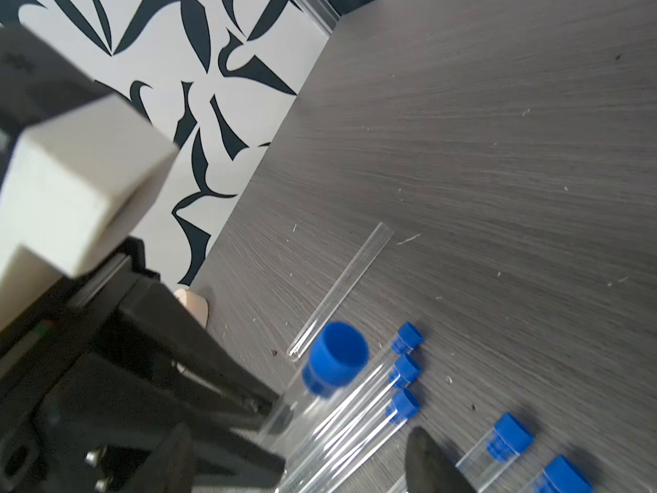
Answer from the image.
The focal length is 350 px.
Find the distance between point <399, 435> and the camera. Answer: 23.9 centimetres
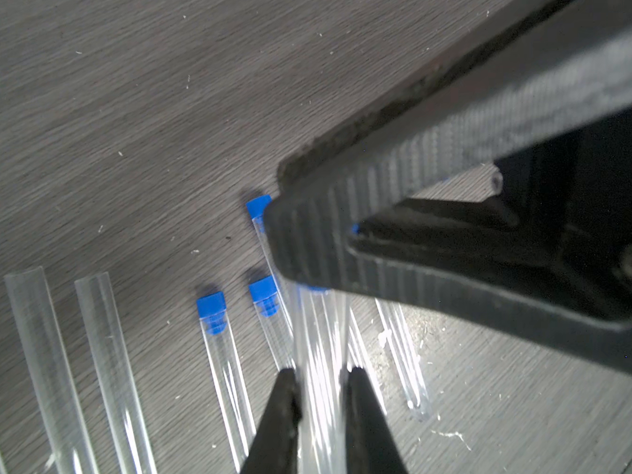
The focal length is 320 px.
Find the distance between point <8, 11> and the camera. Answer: 17.2 centimetres
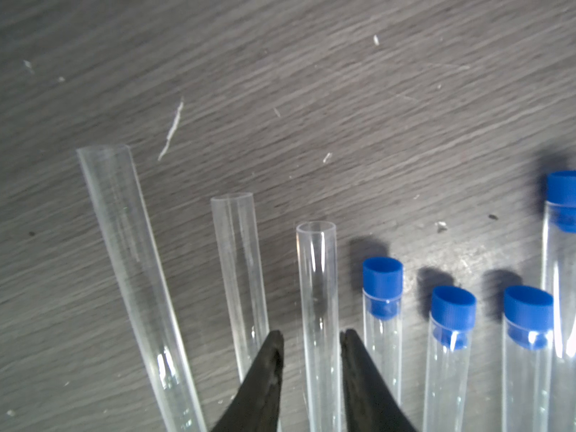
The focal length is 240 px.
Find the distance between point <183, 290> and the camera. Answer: 11.0 centimetres
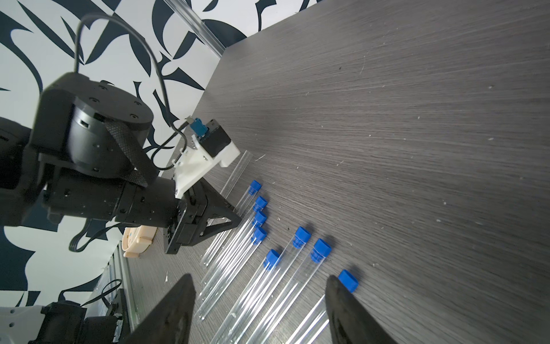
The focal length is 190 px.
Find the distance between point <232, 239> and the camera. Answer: 30.3 centimetres
